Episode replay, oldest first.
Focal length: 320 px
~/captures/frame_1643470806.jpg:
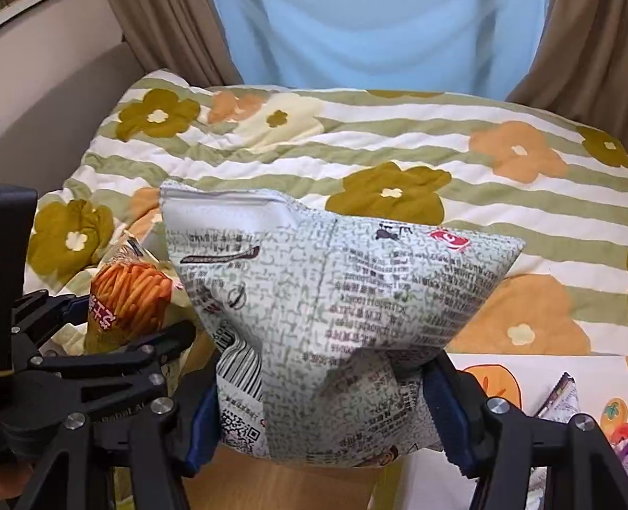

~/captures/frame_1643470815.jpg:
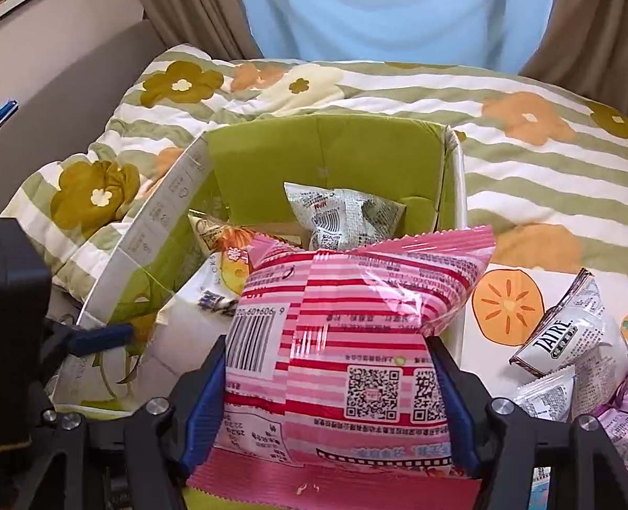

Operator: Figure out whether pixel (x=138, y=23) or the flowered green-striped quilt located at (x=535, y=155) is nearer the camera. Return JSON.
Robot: {"value": "flowered green-striped quilt located at (x=535, y=155)"}
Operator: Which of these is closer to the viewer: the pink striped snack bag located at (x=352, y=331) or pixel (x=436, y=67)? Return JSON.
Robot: {"value": "pink striped snack bag located at (x=352, y=331)"}
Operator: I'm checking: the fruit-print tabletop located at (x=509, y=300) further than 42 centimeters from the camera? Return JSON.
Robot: {"value": false}
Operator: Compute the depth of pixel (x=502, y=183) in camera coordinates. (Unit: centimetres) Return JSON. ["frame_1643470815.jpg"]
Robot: {"value_cm": 61.6}
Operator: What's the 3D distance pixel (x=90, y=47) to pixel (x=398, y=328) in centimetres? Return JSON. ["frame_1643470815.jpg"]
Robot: {"value_cm": 149.6}
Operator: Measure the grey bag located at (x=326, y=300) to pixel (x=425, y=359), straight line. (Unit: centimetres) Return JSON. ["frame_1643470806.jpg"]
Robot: {"value_cm": 4.0}
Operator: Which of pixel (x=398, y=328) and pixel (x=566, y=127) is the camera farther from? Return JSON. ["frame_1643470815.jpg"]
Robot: {"value": "pixel (x=566, y=127)"}
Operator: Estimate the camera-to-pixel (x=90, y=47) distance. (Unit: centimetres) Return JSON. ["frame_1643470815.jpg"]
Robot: {"value_cm": 85.7}
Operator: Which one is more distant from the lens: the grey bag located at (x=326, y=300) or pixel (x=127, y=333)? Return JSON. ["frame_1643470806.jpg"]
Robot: {"value": "pixel (x=127, y=333)"}
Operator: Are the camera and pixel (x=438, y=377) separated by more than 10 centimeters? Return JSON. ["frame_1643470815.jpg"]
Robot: {"value": false}
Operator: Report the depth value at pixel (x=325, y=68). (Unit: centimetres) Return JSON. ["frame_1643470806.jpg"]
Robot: {"value_cm": 122.8}
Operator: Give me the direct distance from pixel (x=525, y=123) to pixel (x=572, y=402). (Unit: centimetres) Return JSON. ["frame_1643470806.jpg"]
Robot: {"value_cm": 94.1}
